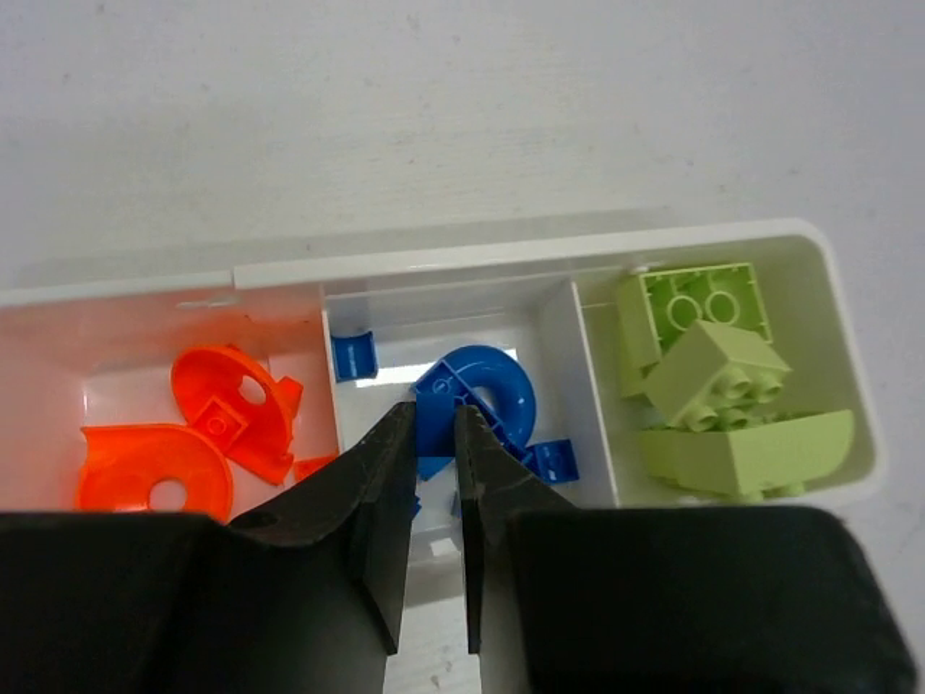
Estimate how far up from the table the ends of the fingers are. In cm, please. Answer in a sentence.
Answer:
The drop is 7.3 cm.
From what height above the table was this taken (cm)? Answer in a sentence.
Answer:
The camera is at 22.2 cm.
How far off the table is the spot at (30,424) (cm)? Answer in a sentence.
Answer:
It's 2.9 cm up.
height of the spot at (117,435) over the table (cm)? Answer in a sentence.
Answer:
Its height is 1.9 cm.
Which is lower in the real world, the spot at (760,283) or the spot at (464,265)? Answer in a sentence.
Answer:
It's the spot at (760,283).
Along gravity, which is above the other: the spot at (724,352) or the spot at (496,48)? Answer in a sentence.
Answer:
The spot at (724,352) is higher.
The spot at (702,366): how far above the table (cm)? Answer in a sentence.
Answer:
It's 6.6 cm up.
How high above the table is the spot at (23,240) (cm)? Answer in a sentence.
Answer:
It's 0.0 cm up.
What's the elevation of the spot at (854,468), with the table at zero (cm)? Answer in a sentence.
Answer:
Its height is 5.9 cm.
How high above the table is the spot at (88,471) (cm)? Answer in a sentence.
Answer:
It's 2.0 cm up.
